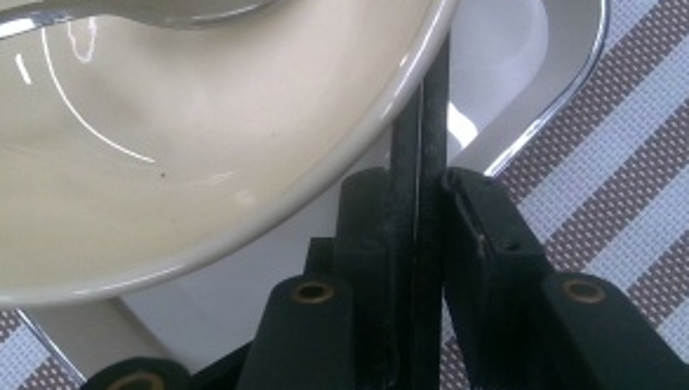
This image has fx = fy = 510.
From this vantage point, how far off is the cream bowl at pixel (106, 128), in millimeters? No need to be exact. 123 mm
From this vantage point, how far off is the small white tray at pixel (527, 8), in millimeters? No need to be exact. 129 mm
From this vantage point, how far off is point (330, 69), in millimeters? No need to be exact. 118 mm
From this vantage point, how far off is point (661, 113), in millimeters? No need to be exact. 128 mm
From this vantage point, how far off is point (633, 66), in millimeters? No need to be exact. 129 mm
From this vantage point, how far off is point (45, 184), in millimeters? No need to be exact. 106 mm
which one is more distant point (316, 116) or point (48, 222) point (316, 116)
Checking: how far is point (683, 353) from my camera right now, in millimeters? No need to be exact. 125 mm
